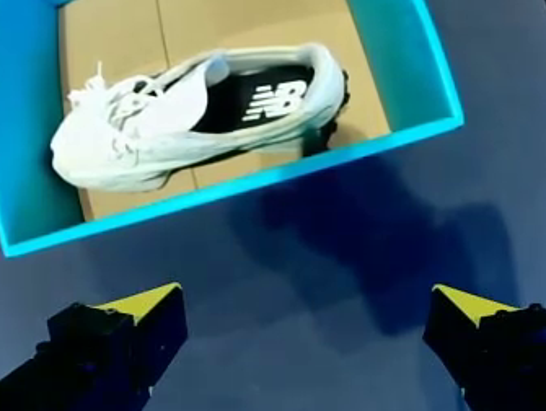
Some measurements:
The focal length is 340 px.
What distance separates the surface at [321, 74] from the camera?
Somewhere near 0.218 metres.
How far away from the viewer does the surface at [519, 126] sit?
It's 0.336 metres away.
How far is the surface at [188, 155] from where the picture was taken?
Around 0.261 metres.
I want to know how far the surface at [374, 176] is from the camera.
Looks like 0.346 metres.
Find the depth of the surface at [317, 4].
Somewhere near 0.327 metres.
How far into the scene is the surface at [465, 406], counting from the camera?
0.371 metres from the camera.
